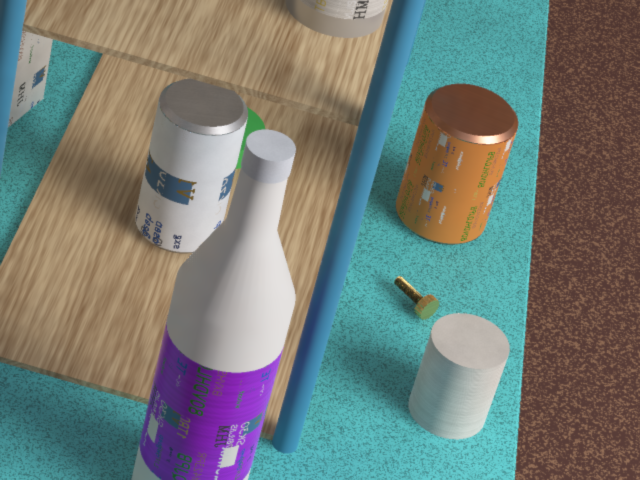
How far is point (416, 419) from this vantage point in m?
1.63

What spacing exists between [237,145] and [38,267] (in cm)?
17.1

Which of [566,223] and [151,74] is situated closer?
[151,74]

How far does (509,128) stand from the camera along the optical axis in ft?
5.72

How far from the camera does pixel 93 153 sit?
178.5 centimetres

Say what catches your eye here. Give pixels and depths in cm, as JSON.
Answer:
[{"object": "bolt", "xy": [423, 303], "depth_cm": 171.2}, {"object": "bottle", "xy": [224, 333], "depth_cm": 139.3}]

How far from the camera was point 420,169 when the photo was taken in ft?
5.79

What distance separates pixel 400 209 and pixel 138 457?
38.6 centimetres

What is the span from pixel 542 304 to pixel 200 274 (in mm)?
1492

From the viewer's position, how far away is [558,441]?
2657 millimetres

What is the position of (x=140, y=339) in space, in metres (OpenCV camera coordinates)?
(-0.129, 0.071, 1.634)

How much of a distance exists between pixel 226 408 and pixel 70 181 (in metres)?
0.38

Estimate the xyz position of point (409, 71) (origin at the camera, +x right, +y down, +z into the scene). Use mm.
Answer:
(77, -146, 1969)

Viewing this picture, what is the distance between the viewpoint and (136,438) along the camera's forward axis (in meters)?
1.56

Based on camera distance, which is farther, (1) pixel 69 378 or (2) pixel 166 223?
(2) pixel 166 223

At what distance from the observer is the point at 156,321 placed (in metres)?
1.65

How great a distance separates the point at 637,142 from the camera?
3152 mm

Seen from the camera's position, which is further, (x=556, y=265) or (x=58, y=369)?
(x=556, y=265)
